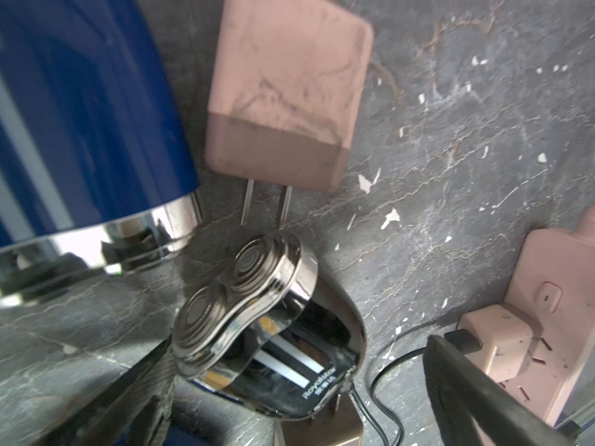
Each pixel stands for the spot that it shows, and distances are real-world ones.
- Give me the direct distance from the point at x=467, y=38 to the point at x=385, y=46.
- 4.2 cm
- Give me the direct distance from the point at x=550, y=122 to the point at x=261, y=113.
- 17.3 cm
- Give me the direct distance from the point at x=22, y=315 to the point at x=484, y=326.
- 22.2 cm
- Between the point at x=385, y=46 and the point at x=550, y=122, which is at greater depth?
- the point at x=550, y=122
- 4 cm — is the point at x=505, y=25 closer than that to the camera? Reply YES or NO.
- NO
